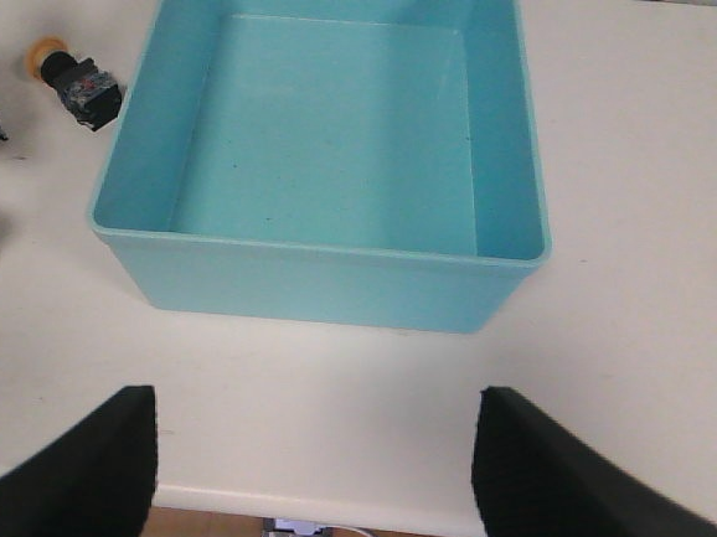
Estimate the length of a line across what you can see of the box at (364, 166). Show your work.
True span: about 23.6 cm
Edge pixels: (107, 166), (537, 166)
Span in pixels = 537 - 107 = 430 px
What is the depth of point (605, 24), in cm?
55.6
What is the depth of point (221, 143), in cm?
46.9
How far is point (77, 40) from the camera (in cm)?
51.9
